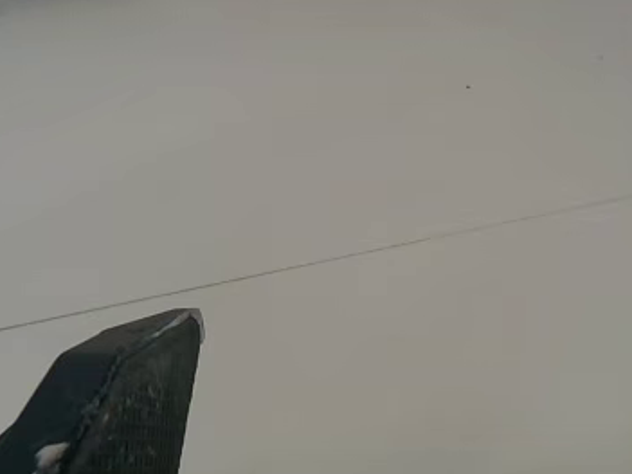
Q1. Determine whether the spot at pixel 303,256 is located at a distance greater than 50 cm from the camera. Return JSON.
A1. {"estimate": false}

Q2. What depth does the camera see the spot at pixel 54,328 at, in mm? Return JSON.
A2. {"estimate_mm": 232}

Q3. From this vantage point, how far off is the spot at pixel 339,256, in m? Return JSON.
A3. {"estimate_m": 0.237}

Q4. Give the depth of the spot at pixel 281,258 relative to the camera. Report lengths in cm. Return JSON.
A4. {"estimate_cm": 24.0}

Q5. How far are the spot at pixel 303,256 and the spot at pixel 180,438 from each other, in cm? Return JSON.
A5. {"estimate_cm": 15.0}

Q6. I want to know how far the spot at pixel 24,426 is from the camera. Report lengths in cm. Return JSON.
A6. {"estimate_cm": 6.8}

